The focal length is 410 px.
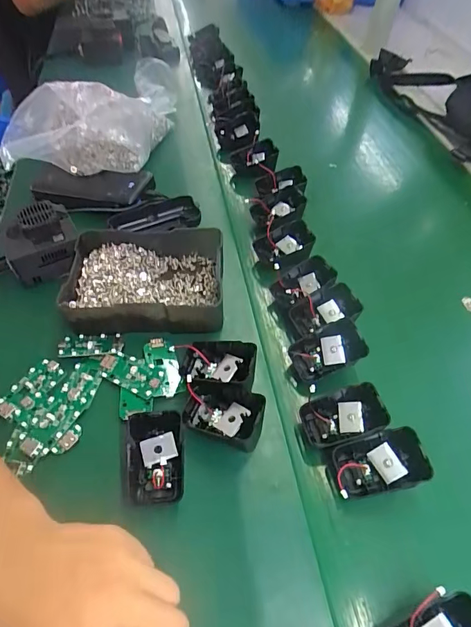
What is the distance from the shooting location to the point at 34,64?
1.028 meters

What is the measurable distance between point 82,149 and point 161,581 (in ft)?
1.584

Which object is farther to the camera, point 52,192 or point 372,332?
point 372,332

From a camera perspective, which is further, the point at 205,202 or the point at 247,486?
the point at 205,202

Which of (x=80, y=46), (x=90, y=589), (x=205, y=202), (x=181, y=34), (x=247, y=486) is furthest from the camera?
(x=181, y=34)

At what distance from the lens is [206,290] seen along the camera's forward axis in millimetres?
452

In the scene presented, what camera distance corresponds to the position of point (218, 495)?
0.325 meters

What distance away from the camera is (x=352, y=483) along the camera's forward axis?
1.090ft

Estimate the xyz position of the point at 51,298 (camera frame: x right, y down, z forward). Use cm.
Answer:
(-20.4, -1.7, 45.1)

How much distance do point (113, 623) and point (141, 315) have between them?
0.244 metres

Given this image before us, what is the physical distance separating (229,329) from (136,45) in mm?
740

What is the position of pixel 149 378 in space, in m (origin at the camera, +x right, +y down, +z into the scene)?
(-0.080, 0.061, 0.379)

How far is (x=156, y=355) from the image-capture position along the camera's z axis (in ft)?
1.327

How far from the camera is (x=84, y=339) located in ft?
1.353

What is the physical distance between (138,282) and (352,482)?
0.284 metres

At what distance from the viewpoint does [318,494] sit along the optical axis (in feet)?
1.136

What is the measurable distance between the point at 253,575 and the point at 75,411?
19.9cm

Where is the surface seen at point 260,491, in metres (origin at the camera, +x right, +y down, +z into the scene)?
(0.020, 0.143, 0.328)

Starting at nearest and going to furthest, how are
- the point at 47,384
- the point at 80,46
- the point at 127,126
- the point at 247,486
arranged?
the point at 247,486 < the point at 47,384 < the point at 127,126 < the point at 80,46

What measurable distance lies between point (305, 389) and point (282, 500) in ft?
0.373

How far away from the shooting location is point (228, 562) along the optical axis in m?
0.303

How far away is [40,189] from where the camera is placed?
536mm

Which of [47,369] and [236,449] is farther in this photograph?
[47,369]
